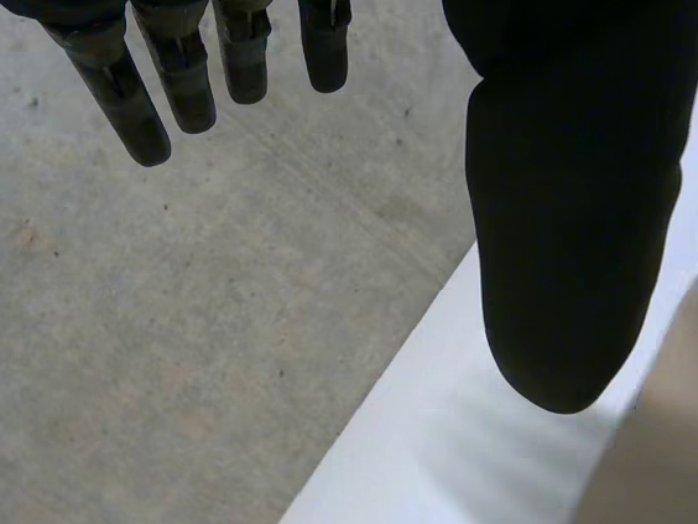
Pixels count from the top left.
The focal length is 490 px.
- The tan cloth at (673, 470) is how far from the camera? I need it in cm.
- The depth of the tan cloth at (673, 470) is 21.2cm.
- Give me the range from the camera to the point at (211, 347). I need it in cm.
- The point at (211, 347) has a depth from the camera of 54.3cm.
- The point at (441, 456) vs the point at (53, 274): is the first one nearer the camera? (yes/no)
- yes
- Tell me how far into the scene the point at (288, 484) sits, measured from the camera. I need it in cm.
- The estimated depth of the point at (288, 484) from the camera is 55.8cm.
